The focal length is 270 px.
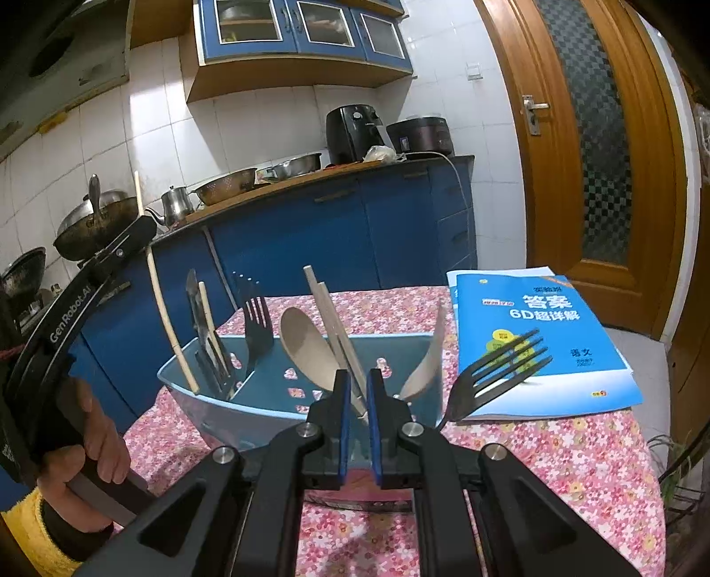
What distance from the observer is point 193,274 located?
198 mm

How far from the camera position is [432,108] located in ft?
3.67

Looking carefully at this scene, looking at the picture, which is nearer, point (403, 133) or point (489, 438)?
point (489, 438)

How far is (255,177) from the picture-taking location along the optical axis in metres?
0.83

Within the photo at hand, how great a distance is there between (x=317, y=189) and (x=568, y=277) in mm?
1139

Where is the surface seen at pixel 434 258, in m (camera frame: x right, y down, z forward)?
(0.334, -0.213, 1.111)

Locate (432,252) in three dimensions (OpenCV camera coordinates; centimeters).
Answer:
(31.9, -23.4, 109.1)

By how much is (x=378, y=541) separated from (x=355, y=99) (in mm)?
1703

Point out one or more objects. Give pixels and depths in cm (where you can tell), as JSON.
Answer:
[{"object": "knife", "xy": [199, 320], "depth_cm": 19.6}, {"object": "black fork", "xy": [497, 368]}, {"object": "pale spoon", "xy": [306, 350], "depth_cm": 14.7}, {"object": "blue book", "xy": [545, 337]}, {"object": "blue holder", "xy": [186, 381]}]

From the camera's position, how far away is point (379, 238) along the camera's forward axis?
2.869 ft

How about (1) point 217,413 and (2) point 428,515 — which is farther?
(1) point 217,413

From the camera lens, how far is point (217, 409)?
0.13 meters

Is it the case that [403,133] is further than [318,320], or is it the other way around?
[403,133]

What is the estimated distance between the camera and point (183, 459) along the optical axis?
0.685 ft

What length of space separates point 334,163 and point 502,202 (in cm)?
84.1

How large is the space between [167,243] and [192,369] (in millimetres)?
425

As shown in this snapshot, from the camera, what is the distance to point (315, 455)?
0.232ft

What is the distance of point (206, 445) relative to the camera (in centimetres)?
23.3
